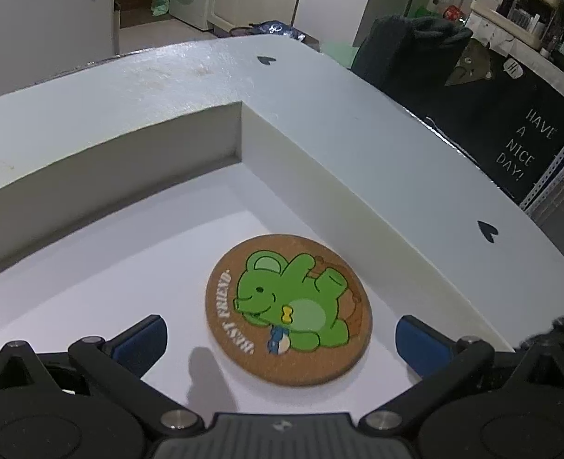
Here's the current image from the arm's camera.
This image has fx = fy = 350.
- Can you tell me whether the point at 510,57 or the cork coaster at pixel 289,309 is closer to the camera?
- the cork coaster at pixel 289,309
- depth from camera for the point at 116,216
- approx. 8.7in
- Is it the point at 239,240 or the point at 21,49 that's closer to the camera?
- the point at 239,240
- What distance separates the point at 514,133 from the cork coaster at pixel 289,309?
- approx. 54.6in
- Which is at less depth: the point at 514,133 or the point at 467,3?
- the point at 514,133
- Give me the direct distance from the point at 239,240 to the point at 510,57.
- approx. 54.4in
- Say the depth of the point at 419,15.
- approx. 57.3in
